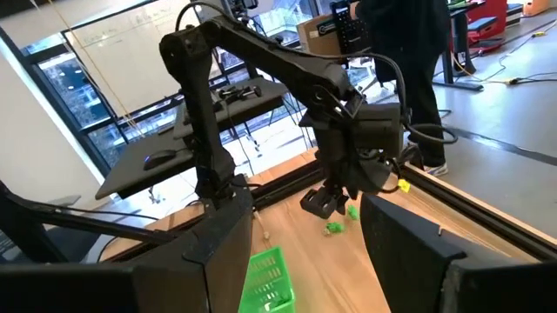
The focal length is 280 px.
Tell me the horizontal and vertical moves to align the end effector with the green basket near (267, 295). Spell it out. four centimetres to the left; thirty-one centimetres down
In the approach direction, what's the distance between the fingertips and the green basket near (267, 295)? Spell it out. twenty-four centimetres
